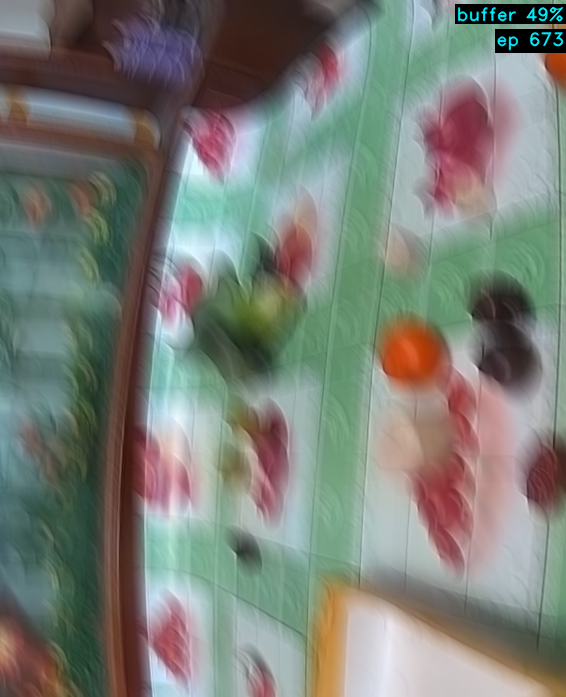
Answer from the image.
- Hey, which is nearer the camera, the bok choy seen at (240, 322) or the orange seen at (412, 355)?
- The orange
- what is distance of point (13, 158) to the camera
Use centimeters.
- Approximately 138.9 centimetres
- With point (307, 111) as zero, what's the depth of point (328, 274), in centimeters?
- Approximately -12.2 centimetres
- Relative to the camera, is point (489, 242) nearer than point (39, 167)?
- Yes
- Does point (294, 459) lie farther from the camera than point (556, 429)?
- Yes
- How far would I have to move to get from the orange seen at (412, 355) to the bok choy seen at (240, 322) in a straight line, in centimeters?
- Approximately 21.4 centimetres
